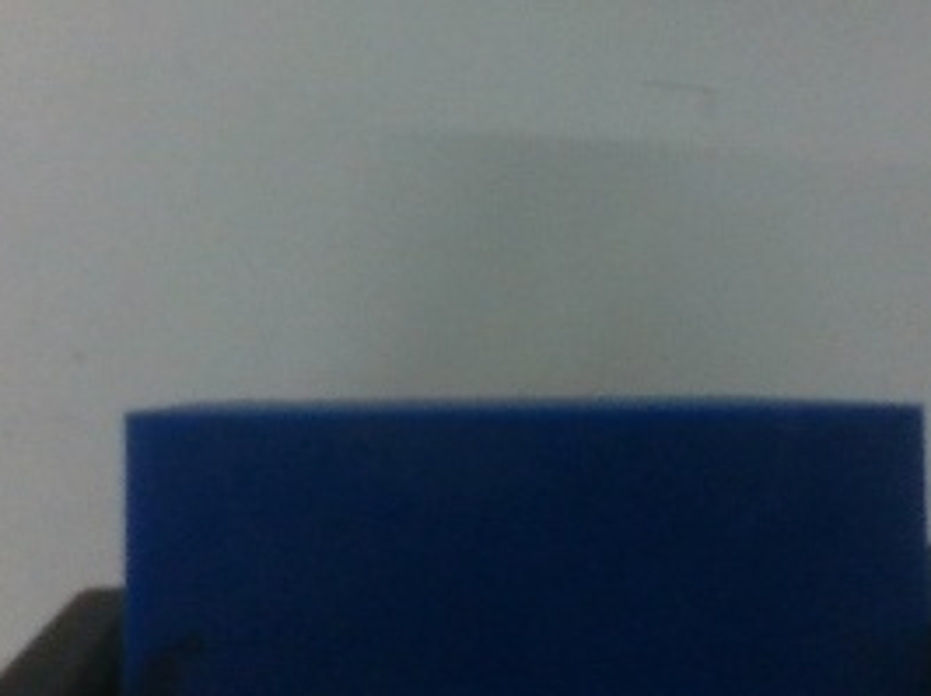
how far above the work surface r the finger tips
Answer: 8.0 in.
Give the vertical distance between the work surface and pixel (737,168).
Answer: 0.0 in.
